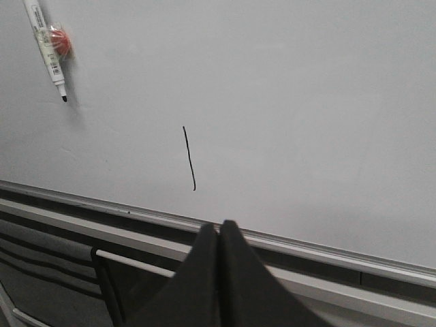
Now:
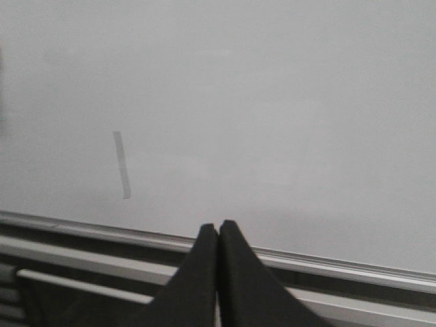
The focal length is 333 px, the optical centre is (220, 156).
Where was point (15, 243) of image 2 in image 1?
[91, 225]
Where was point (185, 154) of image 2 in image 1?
[244, 148]
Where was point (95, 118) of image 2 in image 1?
[159, 113]
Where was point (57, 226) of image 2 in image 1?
[127, 212]
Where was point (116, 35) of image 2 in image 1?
[179, 34]
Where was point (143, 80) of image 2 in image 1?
[204, 76]
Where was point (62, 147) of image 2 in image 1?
[131, 140]
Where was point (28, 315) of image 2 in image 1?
[102, 290]
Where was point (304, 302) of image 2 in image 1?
[367, 303]
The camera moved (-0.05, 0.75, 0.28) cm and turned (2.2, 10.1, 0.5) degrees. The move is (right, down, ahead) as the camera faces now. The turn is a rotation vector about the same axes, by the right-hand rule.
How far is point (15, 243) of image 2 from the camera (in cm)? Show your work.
In image 1: (91, 225)
Lens distortion: small
Corrected for the turn = (91, 225) rotated by (-2.2, -10.1, -0.5) degrees = (17, 247)
Disparity in y = 247 - 243 = 4 px, too small to triangulate
Estimated depth ≈ 50.1 cm
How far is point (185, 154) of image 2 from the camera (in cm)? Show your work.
In image 1: (244, 148)
Lens distortion: small
Corrected for the turn = (244, 148) rotated by (-2.2, -10.1, -0.5) degrees = (185, 161)
Disparity in y = 161 - 154 = 7 px, too small to triangulate
Estimated depth ≈ 33.9 cm
